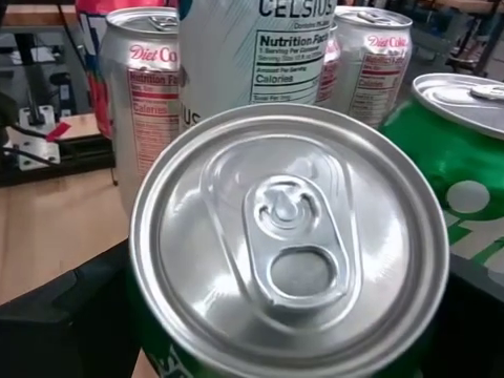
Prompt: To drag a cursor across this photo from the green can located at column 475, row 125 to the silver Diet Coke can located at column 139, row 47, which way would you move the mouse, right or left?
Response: left

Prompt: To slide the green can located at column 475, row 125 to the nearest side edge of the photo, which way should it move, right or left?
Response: right

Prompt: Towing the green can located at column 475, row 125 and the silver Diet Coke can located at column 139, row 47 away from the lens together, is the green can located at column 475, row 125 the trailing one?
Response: yes

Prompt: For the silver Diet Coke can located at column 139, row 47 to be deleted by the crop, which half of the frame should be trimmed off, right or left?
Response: left

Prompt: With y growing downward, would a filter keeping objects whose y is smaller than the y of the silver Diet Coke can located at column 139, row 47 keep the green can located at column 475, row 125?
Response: no

